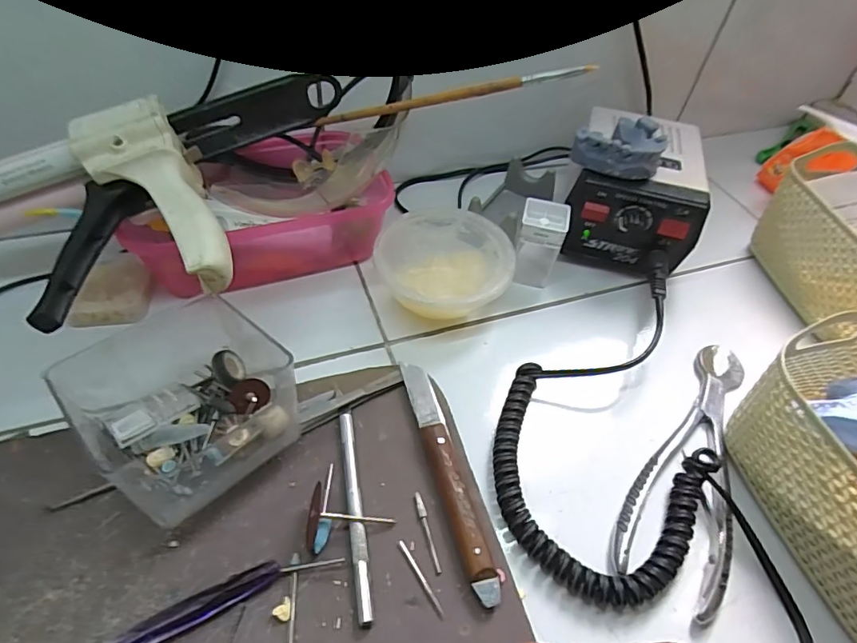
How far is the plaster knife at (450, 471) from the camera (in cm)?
29.5
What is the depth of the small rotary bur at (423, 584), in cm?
26.1
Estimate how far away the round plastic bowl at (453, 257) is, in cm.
38.7
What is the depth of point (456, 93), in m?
0.32
